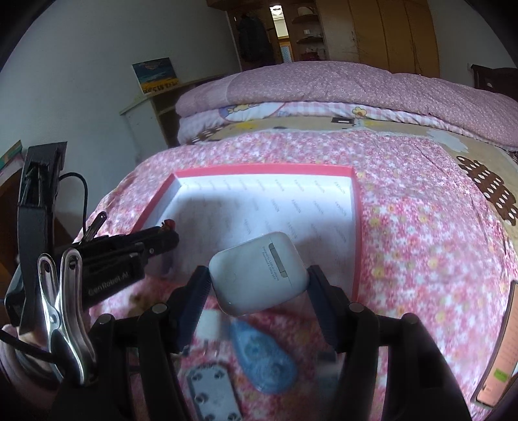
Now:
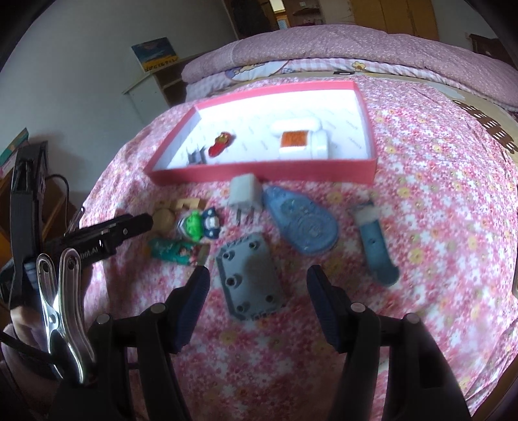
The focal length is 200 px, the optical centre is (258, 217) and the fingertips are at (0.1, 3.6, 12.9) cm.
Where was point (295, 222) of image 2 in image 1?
[257, 363]
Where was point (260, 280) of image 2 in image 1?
[223, 403]
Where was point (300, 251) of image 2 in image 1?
[259, 387]
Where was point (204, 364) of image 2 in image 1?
out of view
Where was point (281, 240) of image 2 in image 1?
[243, 374]
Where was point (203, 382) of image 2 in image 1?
out of view
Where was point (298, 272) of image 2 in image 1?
[256, 401]
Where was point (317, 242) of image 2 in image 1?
[275, 384]
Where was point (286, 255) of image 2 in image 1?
[247, 387]
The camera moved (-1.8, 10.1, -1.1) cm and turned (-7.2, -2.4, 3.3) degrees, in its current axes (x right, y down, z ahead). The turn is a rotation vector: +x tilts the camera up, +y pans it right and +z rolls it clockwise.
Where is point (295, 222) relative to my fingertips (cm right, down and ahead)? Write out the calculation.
In image 1: (257, 363)
Lens distortion: too large to triangulate
Depth by eye ≈ 15.9 cm
Right of the camera = (x − centre x) × depth / focal length = (295 − 258) × 15.9 / 200 = 2.9 cm
Down from the camera = (y − centre y) × depth / focal length = (222 − 217) × 15.9 / 200 = 0.4 cm
From the fingertips = (right, down, depth) − fingertips = (2.9, 0.4, 15.9) − (0.1, 3.6, 12.9) = (2.8, -3.2, 3.0) cm
Between the fingers? no
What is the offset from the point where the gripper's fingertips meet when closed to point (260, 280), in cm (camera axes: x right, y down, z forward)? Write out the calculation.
In image 1: (223, 403)
Lens distortion: too large to triangulate
Depth by eye ≈ 14.7 cm
Right of the camera ≈ 0.1 cm
Down from the camera ≈ 4.8 cm
From the fingertips = (right, down, depth) − fingertips = (0.1, 4.8, 14.7) − (0.1, 3.6, 12.9) = (0.0, 1.2, 1.8) cm
Between the fingers? maybe
